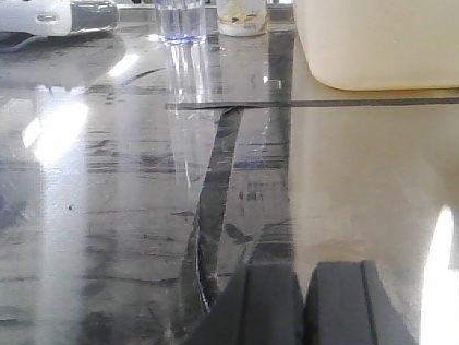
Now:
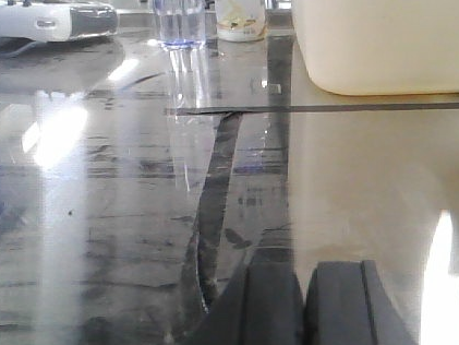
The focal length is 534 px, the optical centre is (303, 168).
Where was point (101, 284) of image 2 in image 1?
[102, 279]
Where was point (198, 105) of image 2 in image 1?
[199, 100]
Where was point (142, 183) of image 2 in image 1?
[142, 178]
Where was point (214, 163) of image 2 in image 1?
[214, 158]
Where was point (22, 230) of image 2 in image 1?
[22, 225]
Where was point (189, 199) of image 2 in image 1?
[189, 194]
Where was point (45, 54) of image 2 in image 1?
[45, 48]
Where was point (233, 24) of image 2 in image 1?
[234, 19]
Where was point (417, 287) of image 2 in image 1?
[417, 282]
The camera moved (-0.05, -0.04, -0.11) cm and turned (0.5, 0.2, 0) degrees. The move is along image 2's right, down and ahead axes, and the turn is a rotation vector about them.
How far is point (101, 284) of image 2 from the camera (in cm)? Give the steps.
In image 1: (102, 279)
Lens distortion: small
Without the rotation = (102, 279) rotated by (-0.5, -0.2, 0) degrees = (99, 284)
Disparity in x = 99 - 101 = -2 px, too small to triangulate
Estimated depth ≈ 24.5 cm
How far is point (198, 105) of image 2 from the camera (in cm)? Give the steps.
In image 1: (199, 100)
Lens distortion: small
Without the rotation = (199, 100) rotated by (-0.5, -0.2, 0) degrees = (197, 105)
Disparity in x = 197 - 198 = -1 px, too small to triangulate
Estimated depth ≈ 47.1 cm
